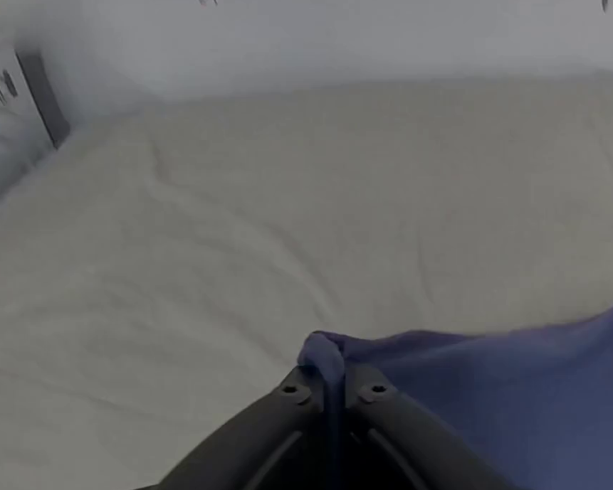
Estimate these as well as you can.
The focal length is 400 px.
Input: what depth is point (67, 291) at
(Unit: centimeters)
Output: approx. 47.3 centimeters
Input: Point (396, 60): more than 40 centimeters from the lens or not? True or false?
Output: true
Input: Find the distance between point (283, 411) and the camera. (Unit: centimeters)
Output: approx. 8.7 centimeters
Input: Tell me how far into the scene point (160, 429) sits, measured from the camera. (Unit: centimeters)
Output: approx. 32.3 centimeters
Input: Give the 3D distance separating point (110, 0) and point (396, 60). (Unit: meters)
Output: approx. 0.781 meters
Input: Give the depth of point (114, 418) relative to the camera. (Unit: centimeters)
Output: approx. 33.5 centimeters
